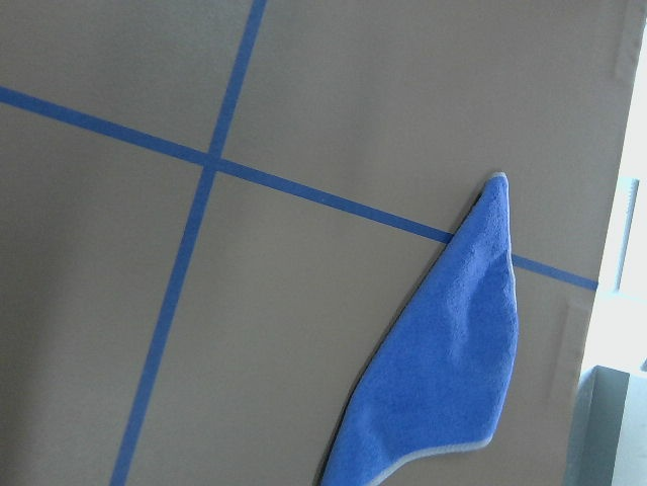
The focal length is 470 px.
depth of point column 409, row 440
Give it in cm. 40 cm
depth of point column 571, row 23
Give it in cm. 47 cm
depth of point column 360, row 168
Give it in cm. 39 cm
